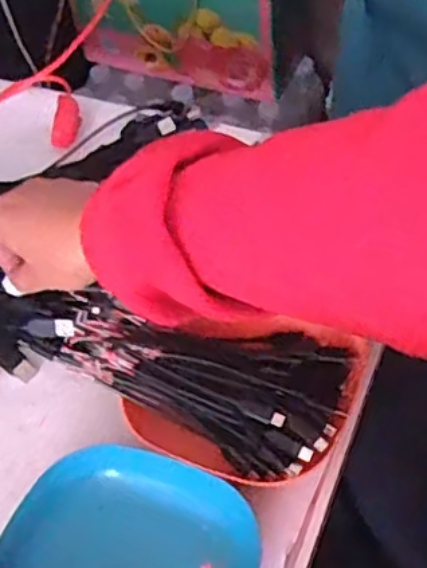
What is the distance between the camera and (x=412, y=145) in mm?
342

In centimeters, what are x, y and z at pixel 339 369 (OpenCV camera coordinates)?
(7.9, 5.4, 47.4)

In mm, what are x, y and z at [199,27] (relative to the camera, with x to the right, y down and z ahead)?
(-19, -352, 1020)

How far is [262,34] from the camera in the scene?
994mm

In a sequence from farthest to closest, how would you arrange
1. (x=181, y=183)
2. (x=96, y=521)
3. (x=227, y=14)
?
(x=227, y=14)
(x=96, y=521)
(x=181, y=183)

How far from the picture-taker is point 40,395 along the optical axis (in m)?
0.506

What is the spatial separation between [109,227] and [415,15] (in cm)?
49.2

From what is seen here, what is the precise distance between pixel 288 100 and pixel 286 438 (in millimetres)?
768

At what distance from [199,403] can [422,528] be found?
0.634 ft

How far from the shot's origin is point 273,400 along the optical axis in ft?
1.471

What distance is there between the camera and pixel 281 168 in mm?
372

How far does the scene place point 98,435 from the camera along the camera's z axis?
1.584 ft

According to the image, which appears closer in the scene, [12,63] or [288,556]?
[288,556]

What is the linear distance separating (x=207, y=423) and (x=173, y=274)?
97mm

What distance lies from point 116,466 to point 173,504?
4.0 cm

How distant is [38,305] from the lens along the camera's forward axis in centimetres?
51.6

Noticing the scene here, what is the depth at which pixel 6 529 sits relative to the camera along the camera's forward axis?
42.5 centimetres

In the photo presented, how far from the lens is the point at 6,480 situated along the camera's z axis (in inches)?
18.65

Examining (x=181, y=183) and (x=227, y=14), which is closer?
(x=181, y=183)

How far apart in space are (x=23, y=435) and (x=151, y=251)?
0.168 m

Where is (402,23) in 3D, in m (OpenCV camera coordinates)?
(0.194, -0.268, 0.758)

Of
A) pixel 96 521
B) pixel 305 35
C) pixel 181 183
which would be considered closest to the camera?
pixel 181 183

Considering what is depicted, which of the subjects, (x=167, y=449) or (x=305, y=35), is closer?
(x=167, y=449)
